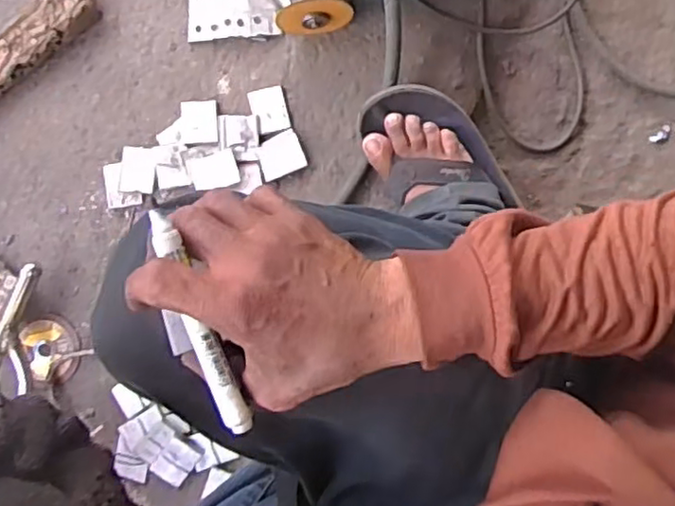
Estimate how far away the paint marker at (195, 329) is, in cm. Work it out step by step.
Edges: (152, 208), (243, 435)
True size parallel to the image plane ≈ 12.8 cm
Size in the image = √((243 - 152)² + (435 - 208)²) = 245 px
Focal length ≈ 650 px
Depth = focal length × true size / size in the image = 650 × 12.8 / 245 = 34.0 cm
